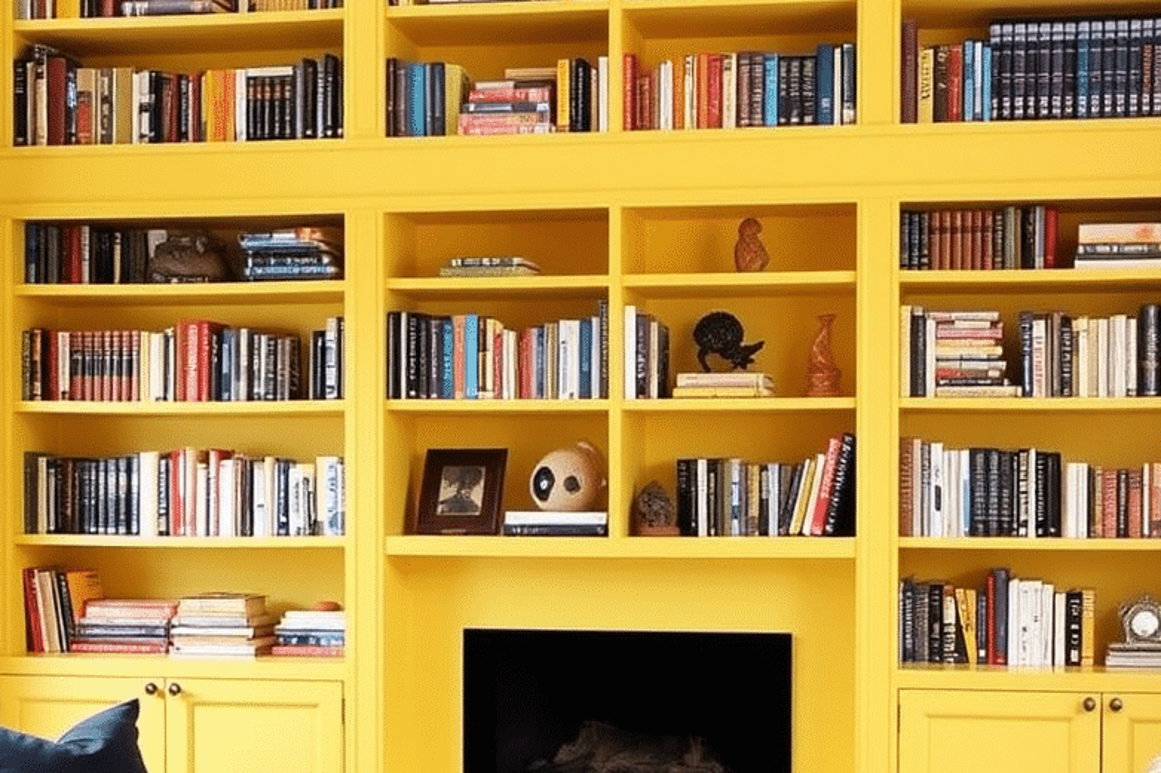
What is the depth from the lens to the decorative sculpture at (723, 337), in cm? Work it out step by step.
Edge pixels: (693, 341), (762, 341)
True size parallel to the image plane ≈ 18.2 cm
Size in pixels = 762 - 693 = 69 px
Focal length ≈ 2180 px
Depth = focal length * true size / size in pixels = 2180 * 18.2 / 69 = 575.0 cm
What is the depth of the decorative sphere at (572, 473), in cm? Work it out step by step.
Edge pixels: (528, 478), (606, 478)
True size parallel to the image plane ≈ 20.7 cm
Size in pixels = 606 - 528 = 78 px
Depth = focal length * true size / size in pixels = 2180 * 20.7 / 78 = 578.5 cm
